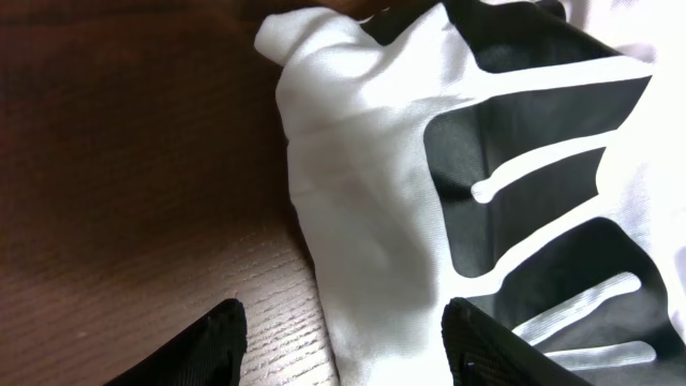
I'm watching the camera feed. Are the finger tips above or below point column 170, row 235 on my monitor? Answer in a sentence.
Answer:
The finger tips appear below point column 170, row 235 in the shot.
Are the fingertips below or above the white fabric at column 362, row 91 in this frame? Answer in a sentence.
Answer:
In the frame, the fingertips are below the white fabric at column 362, row 91.
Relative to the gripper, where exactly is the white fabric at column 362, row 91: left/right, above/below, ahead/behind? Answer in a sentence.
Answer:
Seen from the gripper's frame, the fingertips reach the white fabric at column 362, row 91 by moving 0.6 cm right, 5.4 cm up and 3.4 cm forward.
